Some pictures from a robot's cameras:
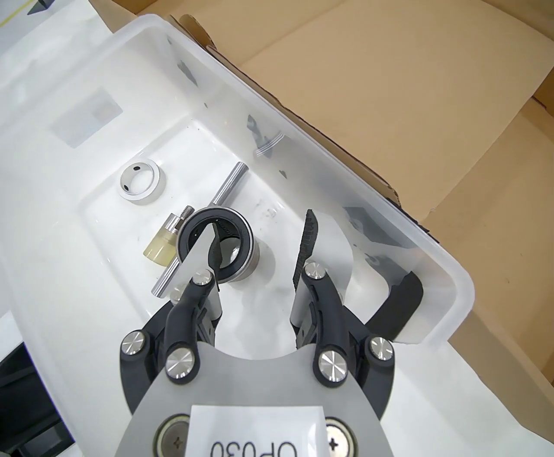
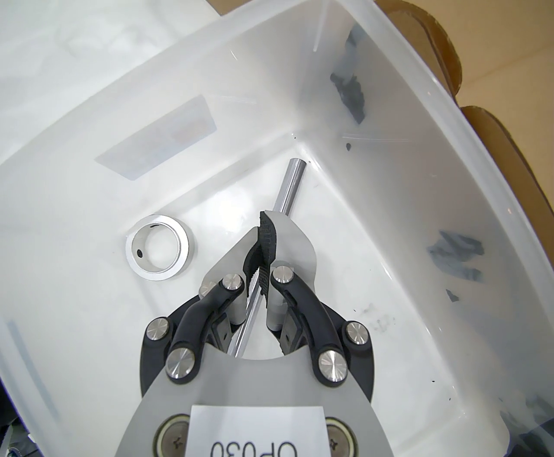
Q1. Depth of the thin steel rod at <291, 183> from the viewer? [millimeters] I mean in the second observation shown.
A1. About 165 millimeters from the camera.

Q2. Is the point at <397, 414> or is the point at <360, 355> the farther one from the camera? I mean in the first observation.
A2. The point at <397, 414>.

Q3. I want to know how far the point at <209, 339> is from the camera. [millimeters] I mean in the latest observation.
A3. 72 millimeters, roughly.

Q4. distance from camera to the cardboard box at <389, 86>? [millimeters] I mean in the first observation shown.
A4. It's about 171 millimeters away.

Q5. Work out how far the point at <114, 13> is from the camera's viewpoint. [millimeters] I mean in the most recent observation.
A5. Roughly 184 millimeters from the viewpoint.

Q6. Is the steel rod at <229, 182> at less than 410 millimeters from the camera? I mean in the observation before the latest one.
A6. Yes

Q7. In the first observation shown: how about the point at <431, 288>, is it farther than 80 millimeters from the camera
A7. Yes

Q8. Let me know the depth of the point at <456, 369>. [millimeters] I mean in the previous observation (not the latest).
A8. About 167 millimeters.

